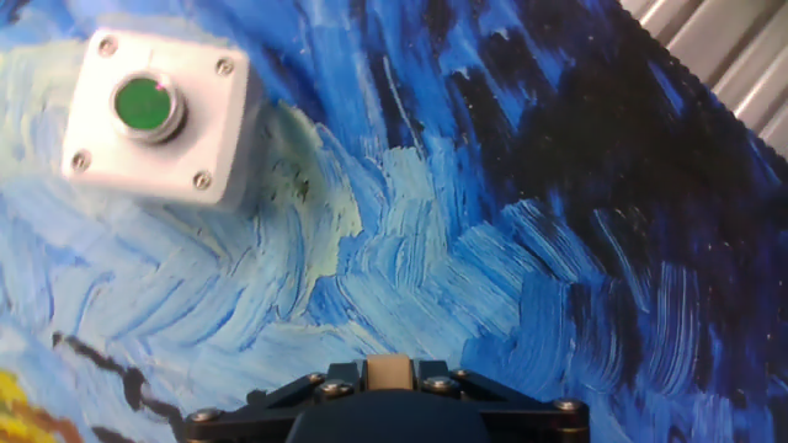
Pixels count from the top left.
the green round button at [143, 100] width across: 2cm
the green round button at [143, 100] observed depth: 22cm
